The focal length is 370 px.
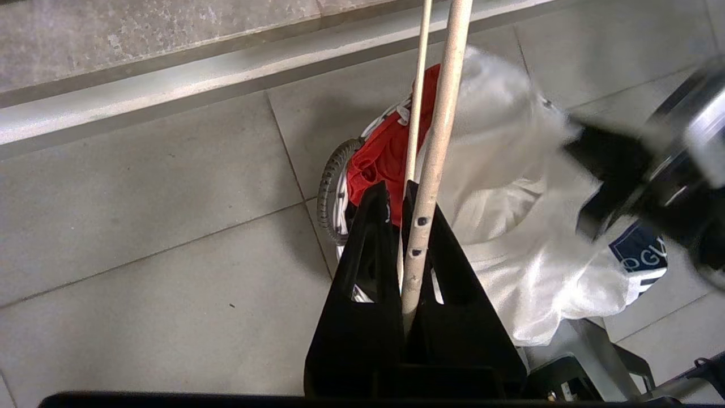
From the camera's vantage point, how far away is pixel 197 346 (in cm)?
72.9

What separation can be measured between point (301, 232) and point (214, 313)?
0.235 meters

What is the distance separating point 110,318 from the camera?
696 mm

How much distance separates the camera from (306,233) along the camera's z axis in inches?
30.37

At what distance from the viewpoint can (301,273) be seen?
77.1 cm

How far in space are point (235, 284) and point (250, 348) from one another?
138 millimetres

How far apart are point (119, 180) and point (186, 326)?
309mm

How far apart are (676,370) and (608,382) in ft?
1.825

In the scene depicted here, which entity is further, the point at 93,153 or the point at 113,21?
the point at 93,153

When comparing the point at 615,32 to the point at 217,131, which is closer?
the point at 217,131

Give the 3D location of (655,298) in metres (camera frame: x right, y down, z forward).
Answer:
(0.776, 0.241, 0.949)

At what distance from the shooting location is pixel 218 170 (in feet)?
2.398

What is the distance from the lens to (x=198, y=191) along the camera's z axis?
2.376 feet

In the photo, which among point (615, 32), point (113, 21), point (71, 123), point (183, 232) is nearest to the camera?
point (113, 21)

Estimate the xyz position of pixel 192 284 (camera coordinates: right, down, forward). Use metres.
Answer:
(-0.331, 0.153, 0.725)

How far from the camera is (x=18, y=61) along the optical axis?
0.418 meters

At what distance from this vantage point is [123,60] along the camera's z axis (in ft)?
1.451

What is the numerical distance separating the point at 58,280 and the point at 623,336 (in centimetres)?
127.5

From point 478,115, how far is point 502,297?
0.675 feet

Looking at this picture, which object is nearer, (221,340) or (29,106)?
(29,106)

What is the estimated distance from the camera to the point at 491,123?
419mm

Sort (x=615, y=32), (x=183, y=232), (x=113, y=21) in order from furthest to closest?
(x=615, y=32) > (x=183, y=232) > (x=113, y=21)

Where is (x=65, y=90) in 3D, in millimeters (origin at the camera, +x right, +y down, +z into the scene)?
(-368, -145, 458)
